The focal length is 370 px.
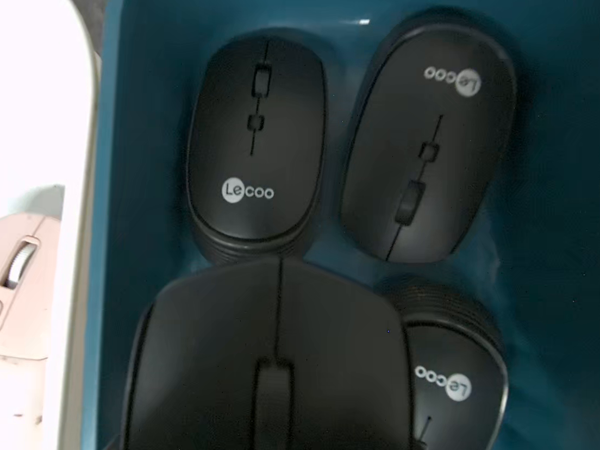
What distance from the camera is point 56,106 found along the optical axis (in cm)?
16.5

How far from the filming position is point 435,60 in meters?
0.142

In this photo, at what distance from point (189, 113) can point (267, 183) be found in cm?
4.9

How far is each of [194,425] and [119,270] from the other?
6.4cm

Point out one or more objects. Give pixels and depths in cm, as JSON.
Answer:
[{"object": "black mouse", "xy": [268, 343], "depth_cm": 6.8}]

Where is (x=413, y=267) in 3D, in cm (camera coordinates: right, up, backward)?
(4.8, -1.7, -16.4)

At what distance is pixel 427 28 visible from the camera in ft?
0.478

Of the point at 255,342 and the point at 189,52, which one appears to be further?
the point at 189,52

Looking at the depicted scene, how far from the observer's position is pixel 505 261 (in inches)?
6.42

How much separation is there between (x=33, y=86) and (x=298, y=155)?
128 mm

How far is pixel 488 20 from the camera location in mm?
155

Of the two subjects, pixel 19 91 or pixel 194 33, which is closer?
pixel 194 33

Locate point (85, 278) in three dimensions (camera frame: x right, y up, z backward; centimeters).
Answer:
(-6.8, -1.6, -10.8)

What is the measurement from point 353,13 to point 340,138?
51 mm

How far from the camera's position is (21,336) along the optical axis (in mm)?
135

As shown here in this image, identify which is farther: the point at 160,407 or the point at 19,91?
the point at 19,91

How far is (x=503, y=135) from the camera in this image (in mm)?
147

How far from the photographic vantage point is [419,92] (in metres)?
0.142
